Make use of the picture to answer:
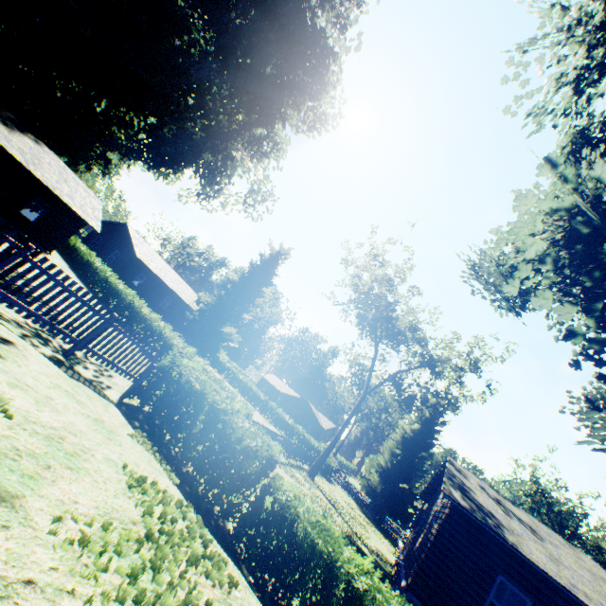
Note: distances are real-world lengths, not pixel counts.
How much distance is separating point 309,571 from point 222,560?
3.04m

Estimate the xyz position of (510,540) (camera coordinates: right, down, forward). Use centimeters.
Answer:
(699, 797, 1019)

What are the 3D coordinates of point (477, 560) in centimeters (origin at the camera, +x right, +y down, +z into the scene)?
(624, 919, 1083)

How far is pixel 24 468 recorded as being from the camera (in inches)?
95.5

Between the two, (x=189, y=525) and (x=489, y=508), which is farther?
(x=489, y=508)

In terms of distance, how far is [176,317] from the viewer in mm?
41219

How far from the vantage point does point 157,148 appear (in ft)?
72.5

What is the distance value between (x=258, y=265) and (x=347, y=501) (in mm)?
30260

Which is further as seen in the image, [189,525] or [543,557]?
[543,557]

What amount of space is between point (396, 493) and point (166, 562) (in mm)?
35465

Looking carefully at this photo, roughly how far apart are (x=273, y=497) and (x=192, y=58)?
17018 mm

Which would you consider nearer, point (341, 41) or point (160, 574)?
point (160, 574)

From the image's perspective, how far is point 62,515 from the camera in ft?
7.49

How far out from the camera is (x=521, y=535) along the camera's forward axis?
36.9ft

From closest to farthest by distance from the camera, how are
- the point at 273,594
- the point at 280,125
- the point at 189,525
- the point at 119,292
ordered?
the point at 189,525, the point at 273,594, the point at 280,125, the point at 119,292

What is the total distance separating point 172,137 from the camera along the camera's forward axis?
2020 centimetres

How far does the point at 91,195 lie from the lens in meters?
25.9

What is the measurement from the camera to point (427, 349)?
98.8 ft

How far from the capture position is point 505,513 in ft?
41.7

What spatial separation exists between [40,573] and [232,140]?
18911 mm

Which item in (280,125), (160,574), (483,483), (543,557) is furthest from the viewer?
(280,125)

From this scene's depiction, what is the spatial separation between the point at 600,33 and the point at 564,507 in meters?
63.8

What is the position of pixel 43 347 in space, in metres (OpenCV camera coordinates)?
(-6.13, 1.06, 7.15)
